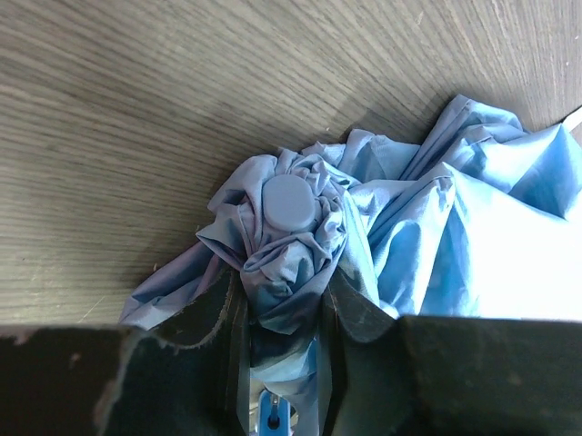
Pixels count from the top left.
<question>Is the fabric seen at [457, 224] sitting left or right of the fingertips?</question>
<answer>right</answer>
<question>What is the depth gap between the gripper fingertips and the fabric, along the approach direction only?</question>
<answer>15mm</answer>
